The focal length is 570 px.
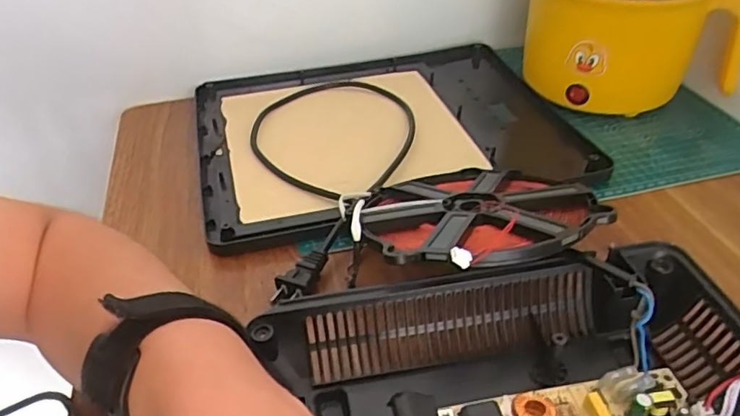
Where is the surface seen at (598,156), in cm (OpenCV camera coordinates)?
(19.8, -4.5, 50.7)

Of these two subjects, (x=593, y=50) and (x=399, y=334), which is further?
(x=593, y=50)

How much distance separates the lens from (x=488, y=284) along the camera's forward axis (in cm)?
34.5

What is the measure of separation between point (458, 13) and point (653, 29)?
0.283 metres

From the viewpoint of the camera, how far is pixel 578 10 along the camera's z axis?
52.7 centimetres

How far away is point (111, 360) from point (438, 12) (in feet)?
2.017

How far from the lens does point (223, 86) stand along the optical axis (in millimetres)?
642

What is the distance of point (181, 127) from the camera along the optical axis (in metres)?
0.588

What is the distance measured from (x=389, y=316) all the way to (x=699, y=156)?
36.9cm

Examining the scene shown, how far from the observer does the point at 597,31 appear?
1.720 ft

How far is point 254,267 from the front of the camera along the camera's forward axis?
433mm

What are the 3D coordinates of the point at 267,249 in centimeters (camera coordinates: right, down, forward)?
(-7.9, 3.2, 43.9)

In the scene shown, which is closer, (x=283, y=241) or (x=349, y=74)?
(x=283, y=241)

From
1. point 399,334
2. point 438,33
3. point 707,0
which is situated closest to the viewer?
point 399,334

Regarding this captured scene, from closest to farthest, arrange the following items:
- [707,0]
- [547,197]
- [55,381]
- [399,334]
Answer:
[399,334], [547,197], [707,0], [55,381]

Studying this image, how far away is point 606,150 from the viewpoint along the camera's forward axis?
0.539 meters

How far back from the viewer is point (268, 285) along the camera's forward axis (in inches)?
16.60

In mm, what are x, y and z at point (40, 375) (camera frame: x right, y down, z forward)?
(-575, 294, 978)

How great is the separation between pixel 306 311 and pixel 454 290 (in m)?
0.088

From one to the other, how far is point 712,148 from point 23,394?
1090mm

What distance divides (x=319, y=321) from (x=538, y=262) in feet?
0.440

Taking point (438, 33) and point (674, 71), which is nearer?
point (674, 71)

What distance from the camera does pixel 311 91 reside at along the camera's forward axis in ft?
2.063
